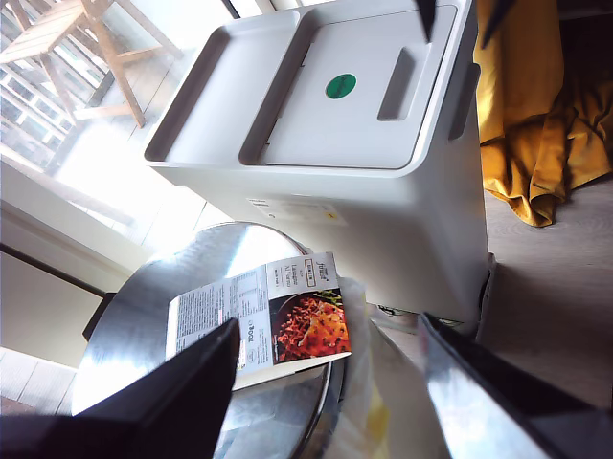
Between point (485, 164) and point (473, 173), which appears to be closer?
point (473, 173)

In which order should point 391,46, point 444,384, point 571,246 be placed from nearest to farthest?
1. point 444,384
2. point 391,46
3. point 571,246

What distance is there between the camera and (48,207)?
585 millimetres

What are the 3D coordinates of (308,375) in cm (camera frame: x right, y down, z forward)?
(-0.7, 10.9, 34.2)

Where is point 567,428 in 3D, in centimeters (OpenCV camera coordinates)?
(3.7, 2.8, 6.4)

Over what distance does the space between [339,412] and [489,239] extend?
2.677 ft

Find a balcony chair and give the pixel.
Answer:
(67,29)

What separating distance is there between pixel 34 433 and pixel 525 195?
110.2 cm

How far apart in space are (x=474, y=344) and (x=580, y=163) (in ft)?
3.58

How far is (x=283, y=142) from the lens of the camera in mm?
484

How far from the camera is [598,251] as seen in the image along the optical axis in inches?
36.35

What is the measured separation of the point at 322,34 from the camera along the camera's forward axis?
1.782 ft

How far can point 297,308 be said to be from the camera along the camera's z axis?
34.9cm

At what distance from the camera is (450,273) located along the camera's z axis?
0.61m

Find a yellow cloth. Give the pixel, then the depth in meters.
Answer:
[536,106], 1.046 meters

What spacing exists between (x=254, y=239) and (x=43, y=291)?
316mm

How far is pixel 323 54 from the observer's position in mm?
525

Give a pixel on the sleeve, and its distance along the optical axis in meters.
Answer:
(260, 310), 0.357 meters

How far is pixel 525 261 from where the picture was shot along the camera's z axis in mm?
979

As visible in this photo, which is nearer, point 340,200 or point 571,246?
point 340,200
